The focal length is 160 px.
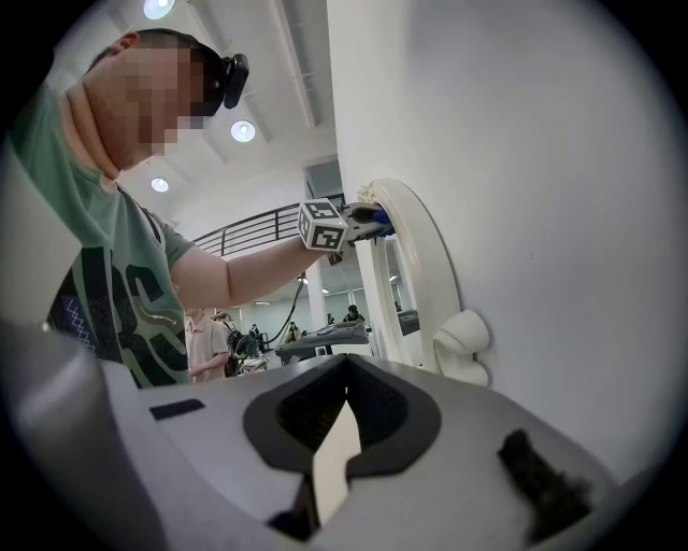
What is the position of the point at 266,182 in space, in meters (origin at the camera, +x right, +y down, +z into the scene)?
(-1.956, -2.275, 3.494)

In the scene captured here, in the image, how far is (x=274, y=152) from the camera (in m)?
3.485

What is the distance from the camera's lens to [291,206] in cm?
336.6

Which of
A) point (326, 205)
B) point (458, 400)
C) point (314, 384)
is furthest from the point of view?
point (326, 205)

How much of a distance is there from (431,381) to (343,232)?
0.841ft

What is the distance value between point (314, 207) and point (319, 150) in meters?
4.370

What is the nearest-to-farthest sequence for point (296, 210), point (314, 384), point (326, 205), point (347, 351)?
point (314, 384), point (326, 205), point (347, 351), point (296, 210)

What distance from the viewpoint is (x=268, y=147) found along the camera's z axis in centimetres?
348.4

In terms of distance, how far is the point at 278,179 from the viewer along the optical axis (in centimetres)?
348.2

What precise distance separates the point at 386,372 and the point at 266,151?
522.8 cm

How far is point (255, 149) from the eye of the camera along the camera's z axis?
3.491 metres

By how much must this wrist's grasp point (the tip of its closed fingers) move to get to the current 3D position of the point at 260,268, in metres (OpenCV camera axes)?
(-0.191, -0.066, 0.250)

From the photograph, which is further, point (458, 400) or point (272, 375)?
point (272, 375)

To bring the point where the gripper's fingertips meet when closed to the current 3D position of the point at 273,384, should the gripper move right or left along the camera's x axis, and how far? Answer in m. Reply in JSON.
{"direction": "left", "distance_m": 0.025}

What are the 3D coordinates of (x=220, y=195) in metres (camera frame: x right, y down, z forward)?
(-3.385, -2.152, 3.552)

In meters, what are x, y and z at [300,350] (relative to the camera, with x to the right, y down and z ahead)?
(-0.303, 0.517, 1.027)

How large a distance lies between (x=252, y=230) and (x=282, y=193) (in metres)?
1.131

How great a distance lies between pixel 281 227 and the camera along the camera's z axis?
131.83 inches

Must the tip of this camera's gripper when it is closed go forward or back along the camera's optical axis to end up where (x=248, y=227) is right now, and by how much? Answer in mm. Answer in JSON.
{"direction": "forward", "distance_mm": 3315}

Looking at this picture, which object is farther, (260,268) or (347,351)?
(347,351)

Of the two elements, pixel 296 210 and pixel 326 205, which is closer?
pixel 326 205

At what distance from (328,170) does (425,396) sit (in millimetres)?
4369

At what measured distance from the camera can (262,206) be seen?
3476 millimetres

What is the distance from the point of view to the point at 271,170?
3494 millimetres

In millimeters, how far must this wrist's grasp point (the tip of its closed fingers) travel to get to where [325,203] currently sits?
272

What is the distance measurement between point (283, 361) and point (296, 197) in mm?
3457

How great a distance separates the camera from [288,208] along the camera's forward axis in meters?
3.359
